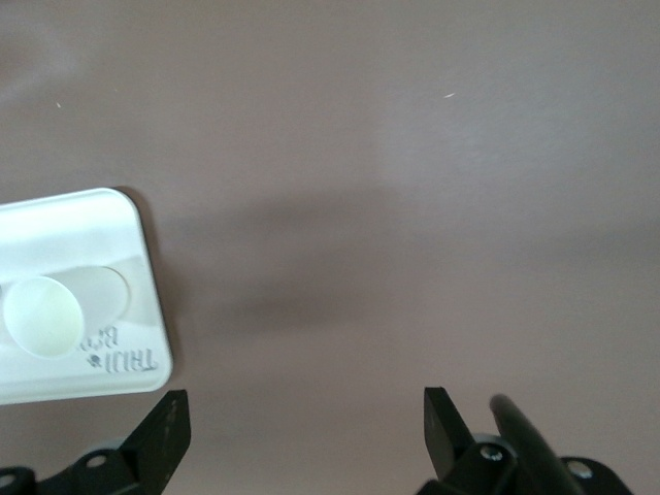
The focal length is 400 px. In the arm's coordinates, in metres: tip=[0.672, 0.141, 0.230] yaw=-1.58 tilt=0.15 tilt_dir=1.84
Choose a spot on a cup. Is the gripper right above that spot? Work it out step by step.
Cup: pixel (48, 309)
Where the gripper would land: (354, 273)
Error right in the picture ≈ -0.277 m
Error up in the picture ≈ -0.027 m
Picture right, in the arm's axes = (cos(yaw), sin(yaw)) = (cos(-1.58), sin(-1.58)) = (-0.009, -1.000)
Picture up, in the arm's axes = (-sin(yaw), cos(yaw)) = (1.000, -0.009)
Move = error right · picture right + error up · picture up = -0.277 · (-0.009, -1.000) + (-0.027) · (1.000, -0.009) = (-0.025, 0.277) m
Goal = tip + move = (0.672, 0.141) + (-0.025, 0.277) = (0.647, 0.418) m
Length of the move = √((-0.025)² + 0.277²) = 0.278 m
Lined up (within 0.02 m)? 0.278 ≥ 0.02, so no
